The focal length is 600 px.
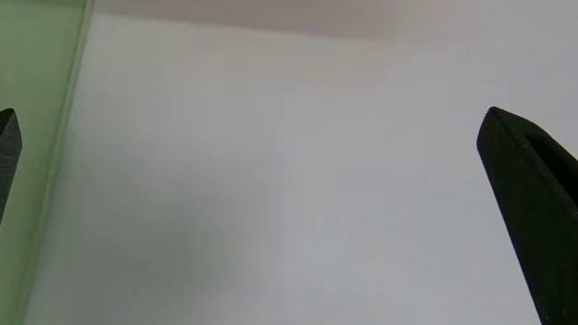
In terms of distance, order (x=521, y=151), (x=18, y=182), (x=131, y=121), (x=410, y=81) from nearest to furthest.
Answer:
1. (x=521, y=151)
2. (x=18, y=182)
3. (x=131, y=121)
4. (x=410, y=81)

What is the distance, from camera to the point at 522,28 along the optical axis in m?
0.406

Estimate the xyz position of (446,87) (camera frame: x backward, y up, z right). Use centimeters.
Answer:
(-38.3, 4.6, 9.3)

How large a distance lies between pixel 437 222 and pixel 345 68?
0.349ft

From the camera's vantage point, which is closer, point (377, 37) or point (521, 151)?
point (521, 151)

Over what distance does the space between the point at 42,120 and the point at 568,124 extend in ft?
1.024

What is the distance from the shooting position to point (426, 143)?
367 mm

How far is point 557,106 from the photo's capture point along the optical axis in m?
0.388

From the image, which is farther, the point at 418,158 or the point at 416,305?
the point at 418,158

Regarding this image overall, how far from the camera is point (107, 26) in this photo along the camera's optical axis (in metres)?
0.368

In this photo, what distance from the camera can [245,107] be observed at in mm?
360

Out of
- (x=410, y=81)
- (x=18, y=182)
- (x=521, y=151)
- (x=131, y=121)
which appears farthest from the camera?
(x=410, y=81)

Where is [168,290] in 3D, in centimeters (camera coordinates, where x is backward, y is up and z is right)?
(-31.6, -6.8, -6.5)

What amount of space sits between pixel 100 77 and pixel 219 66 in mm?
73

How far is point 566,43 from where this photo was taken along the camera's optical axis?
40.6 centimetres

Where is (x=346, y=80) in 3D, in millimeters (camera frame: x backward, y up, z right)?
(-376, 51, 34)

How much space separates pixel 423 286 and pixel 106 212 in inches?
6.95

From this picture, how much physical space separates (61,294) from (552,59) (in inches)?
12.85

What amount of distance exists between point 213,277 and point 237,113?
9.8cm

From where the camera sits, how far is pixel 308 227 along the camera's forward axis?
0.339 metres

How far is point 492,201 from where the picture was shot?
1.180ft

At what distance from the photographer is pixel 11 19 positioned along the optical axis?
14.08 inches

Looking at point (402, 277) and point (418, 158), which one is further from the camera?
point (418, 158)
